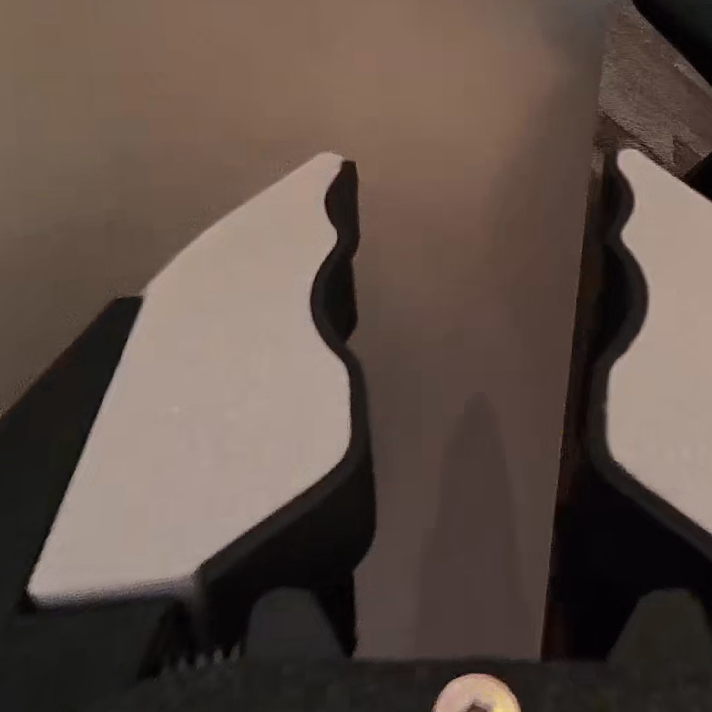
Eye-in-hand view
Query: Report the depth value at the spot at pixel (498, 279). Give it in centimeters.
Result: About 21.2 centimeters.
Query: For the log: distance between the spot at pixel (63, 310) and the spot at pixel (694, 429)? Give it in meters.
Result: Straight line: 0.120 meters.
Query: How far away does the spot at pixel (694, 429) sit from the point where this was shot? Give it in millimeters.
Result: Maybe 72 millimeters.
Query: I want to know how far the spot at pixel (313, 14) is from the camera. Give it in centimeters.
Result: Roughly 20.1 centimeters from the viewpoint.
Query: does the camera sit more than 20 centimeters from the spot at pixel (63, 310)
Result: no
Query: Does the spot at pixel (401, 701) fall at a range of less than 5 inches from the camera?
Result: yes
